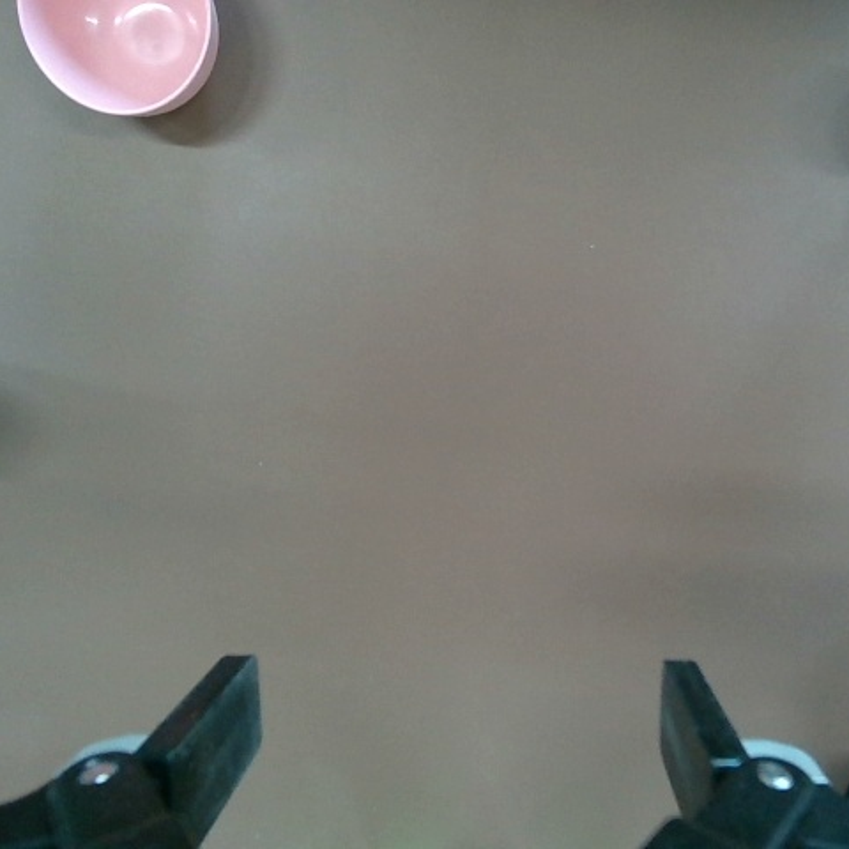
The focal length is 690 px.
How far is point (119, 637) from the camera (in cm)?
62.7
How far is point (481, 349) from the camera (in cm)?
57.1
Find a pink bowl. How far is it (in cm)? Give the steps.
Position in the image: (124, 57)
Opposite edges: (34, 58), (214, 58)
Apparent span = 214 - 34 = 180 px
Real span: about 12.7 cm
Depth = focal length * real span / apparent span = 690 * 12.7 / 180 = 48.7 cm
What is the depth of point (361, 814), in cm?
66.0
